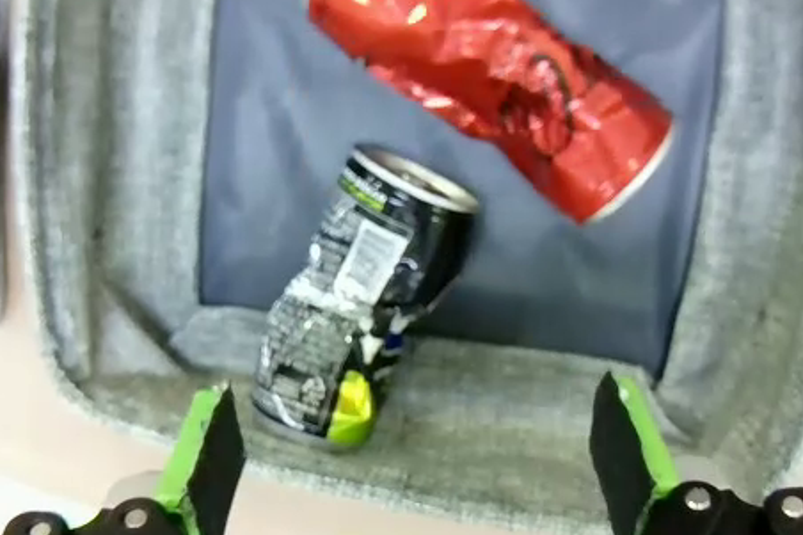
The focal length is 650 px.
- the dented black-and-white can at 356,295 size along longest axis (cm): 11
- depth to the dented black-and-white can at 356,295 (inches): 9
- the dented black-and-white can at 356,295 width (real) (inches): 2
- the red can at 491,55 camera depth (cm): 19
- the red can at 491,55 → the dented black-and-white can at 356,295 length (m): 0.09
